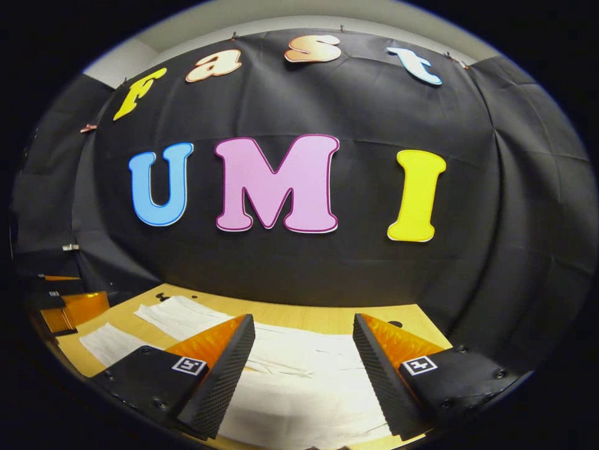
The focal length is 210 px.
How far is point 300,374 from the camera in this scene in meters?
0.310

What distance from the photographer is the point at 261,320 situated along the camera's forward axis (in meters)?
0.530

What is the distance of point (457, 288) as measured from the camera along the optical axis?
590mm

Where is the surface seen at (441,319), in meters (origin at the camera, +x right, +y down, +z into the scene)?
(0.636, 0.470, 0.630)

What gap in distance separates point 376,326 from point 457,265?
2.345 feet

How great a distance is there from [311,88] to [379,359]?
66.7 centimetres

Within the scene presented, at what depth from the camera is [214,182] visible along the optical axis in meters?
0.530

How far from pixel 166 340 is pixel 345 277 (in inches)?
22.46

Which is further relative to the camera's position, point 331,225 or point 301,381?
point 331,225

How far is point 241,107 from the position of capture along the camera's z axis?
0.484m

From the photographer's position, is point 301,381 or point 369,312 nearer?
point 301,381

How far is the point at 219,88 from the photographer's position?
18.13 inches

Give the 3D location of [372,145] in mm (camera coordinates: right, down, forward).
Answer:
(203, -251, 493)

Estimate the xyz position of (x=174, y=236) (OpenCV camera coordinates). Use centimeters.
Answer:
(-42.0, 4.1, 57.7)

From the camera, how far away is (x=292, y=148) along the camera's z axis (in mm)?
501

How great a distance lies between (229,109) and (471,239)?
37.96 inches

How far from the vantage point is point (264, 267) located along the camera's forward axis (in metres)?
0.587

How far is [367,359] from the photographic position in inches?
3.45

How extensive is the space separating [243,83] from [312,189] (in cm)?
45.9

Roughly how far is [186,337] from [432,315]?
908mm

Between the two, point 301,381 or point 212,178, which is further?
point 212,178
